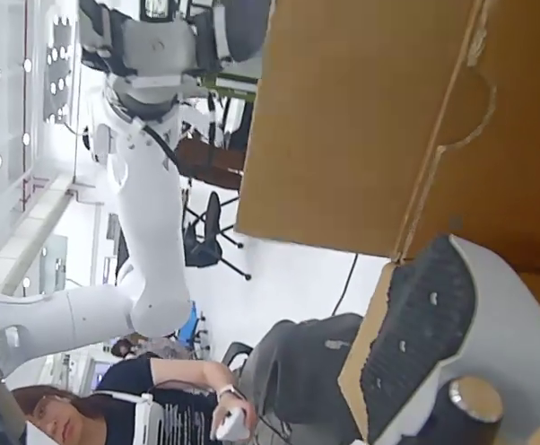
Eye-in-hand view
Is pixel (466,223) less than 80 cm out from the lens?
Yep
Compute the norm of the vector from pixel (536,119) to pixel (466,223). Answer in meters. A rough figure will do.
~0.08 m
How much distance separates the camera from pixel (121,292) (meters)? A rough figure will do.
~0.59 m
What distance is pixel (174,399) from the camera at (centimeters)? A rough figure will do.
~103 cm
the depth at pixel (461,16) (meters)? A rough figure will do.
~0.29 m
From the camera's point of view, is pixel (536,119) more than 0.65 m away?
Nope
